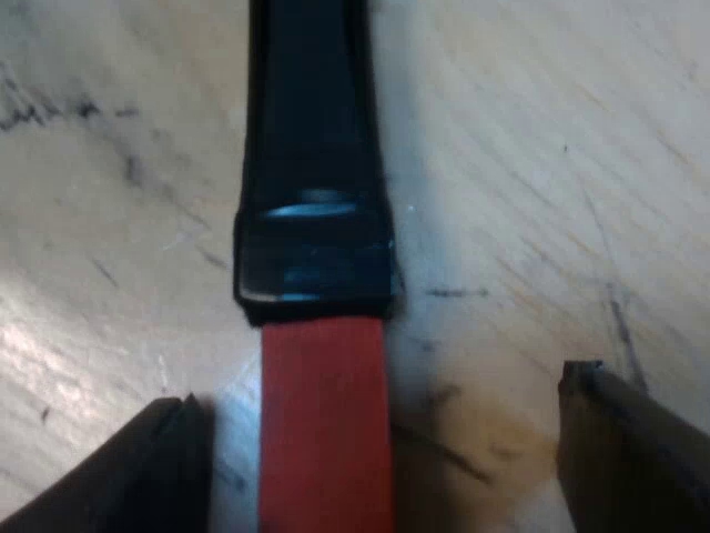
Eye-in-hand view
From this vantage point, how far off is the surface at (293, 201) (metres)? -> 0.106
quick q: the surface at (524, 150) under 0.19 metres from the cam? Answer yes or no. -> yes
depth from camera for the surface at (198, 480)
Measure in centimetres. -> 11.4
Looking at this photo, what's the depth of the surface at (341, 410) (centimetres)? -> 10.2
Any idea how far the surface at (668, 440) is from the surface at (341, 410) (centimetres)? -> 4.5
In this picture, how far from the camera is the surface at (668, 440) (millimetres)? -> 83
